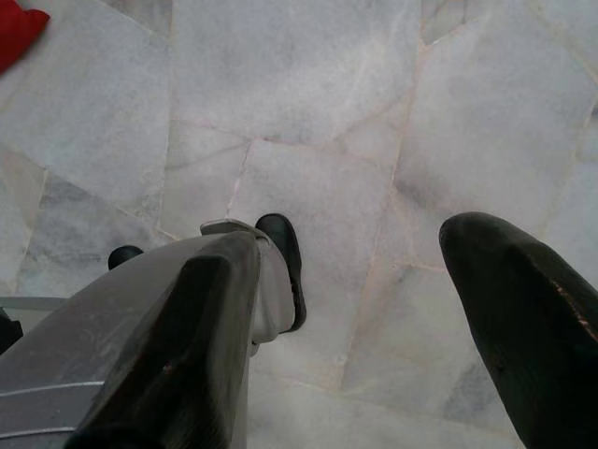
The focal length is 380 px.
What's the z-distance of pixel (363, 20) from the camera, in inches? Answer in JSON.
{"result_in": 23.6}
Camera distance of pixel (481, 84), in inches? Answer in JSON.
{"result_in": 24.0}
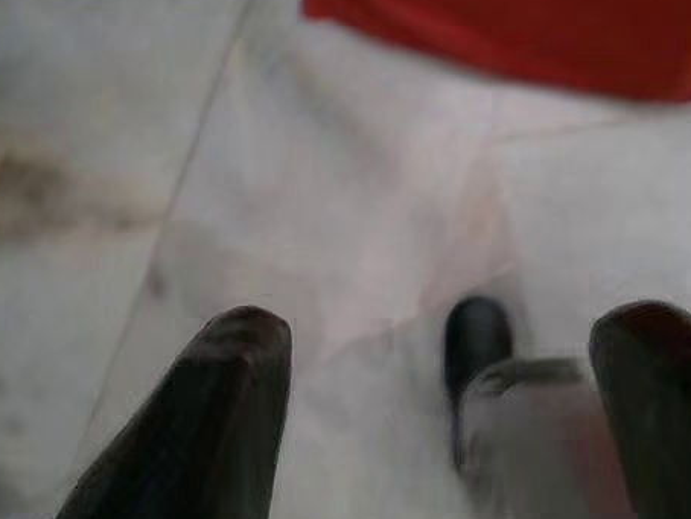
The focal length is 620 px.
What's the z-distance of pixel (420, 472) from the camera, in inches? Answer in JSON.
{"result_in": 24.4}
Camera distance of pixel (466, 122), in inches? Answer in JSON.
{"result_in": 23.3}
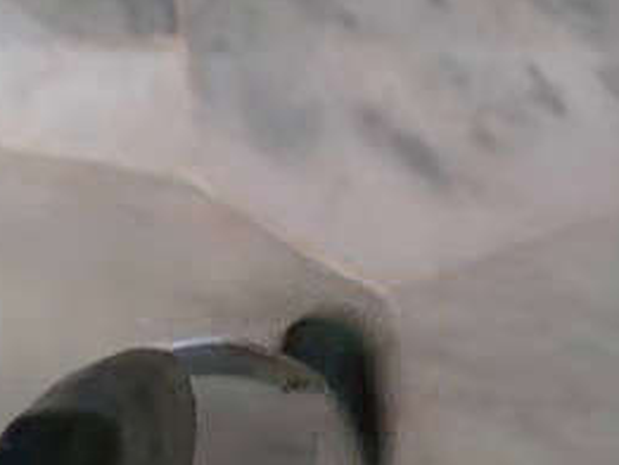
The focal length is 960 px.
What's the z-distance of pixel (537, 309) from the camera, in inches? Answer in JSON.
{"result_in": 25.2}
Camera distance of pixel (383, 1), in inches? Answer in JSON.
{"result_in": 25.4}
